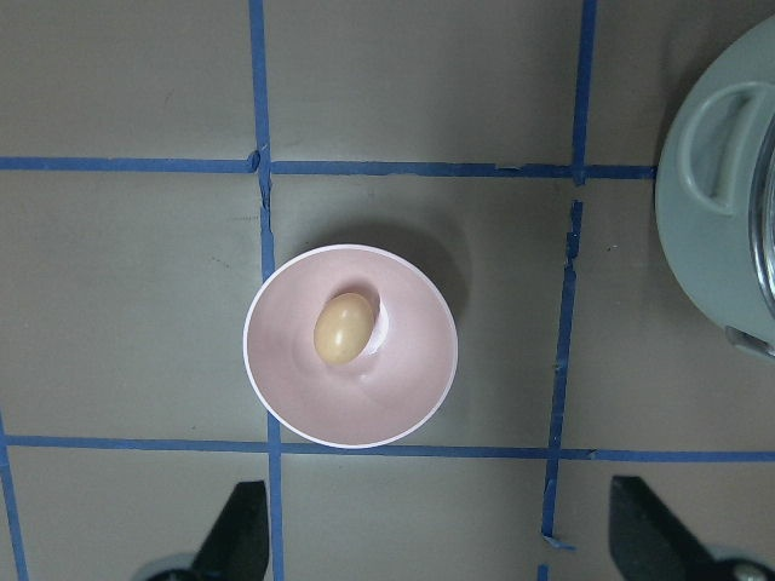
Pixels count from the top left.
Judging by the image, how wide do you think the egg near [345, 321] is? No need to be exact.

about 4 centimeters

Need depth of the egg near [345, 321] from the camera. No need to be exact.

about 43 centimeters

